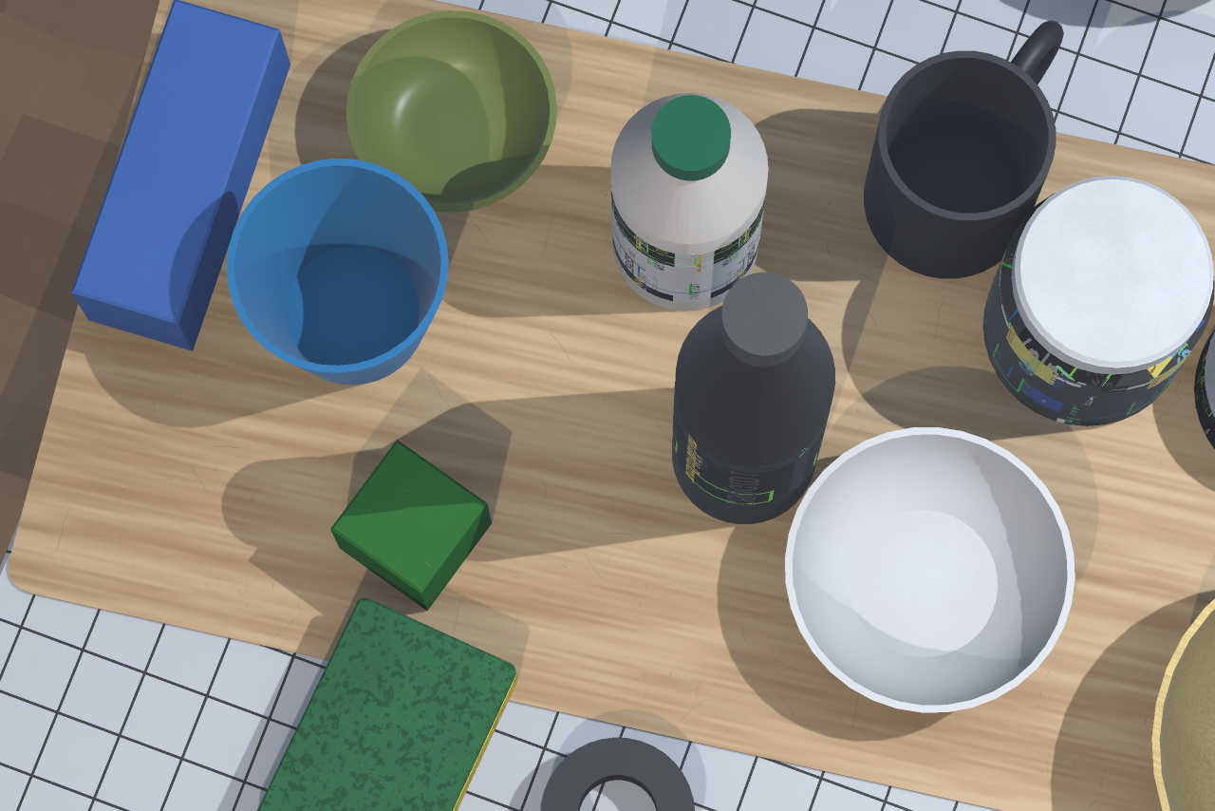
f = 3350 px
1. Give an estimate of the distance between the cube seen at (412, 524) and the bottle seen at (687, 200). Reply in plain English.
The real-world distance between the cube seen at (412, 524) and the bottle seen at (687, 200) is approximately 0.17 meters.
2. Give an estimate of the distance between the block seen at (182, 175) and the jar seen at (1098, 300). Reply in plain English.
The real-world distance between the block seen at (182, 175) and the jar seen at (1098, 300) is approximately 0.37 meters.
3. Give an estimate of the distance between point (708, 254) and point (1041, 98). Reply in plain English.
The real-world distance between point (708, 254) and point (1041, 98) is approximately 0.15 meters.
